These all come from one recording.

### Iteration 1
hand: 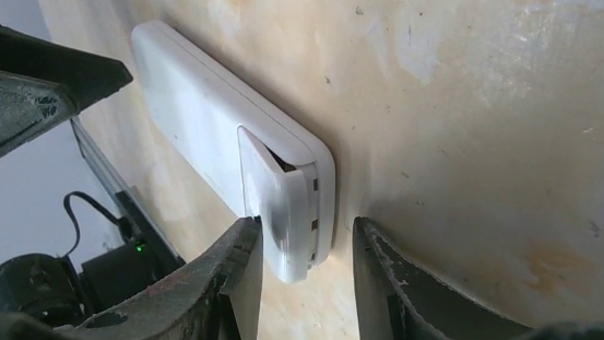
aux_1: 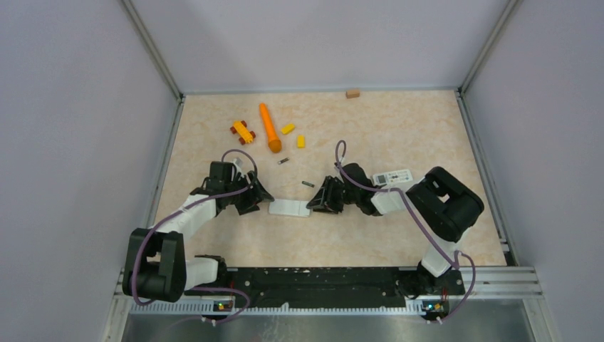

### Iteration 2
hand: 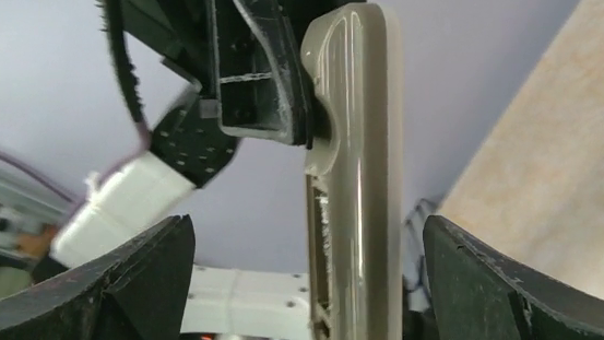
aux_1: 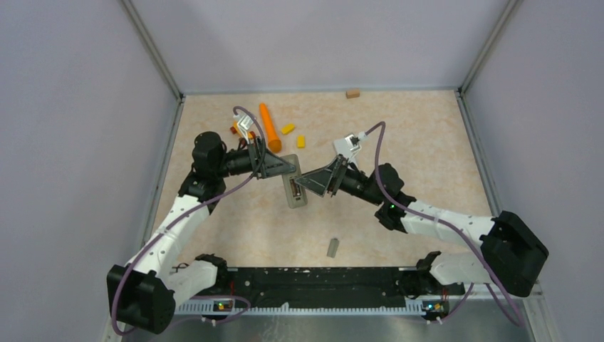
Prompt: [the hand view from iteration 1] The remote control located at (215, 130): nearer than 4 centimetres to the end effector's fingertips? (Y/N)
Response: N.

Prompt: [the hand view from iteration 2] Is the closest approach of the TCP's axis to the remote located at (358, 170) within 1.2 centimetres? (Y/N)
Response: N.

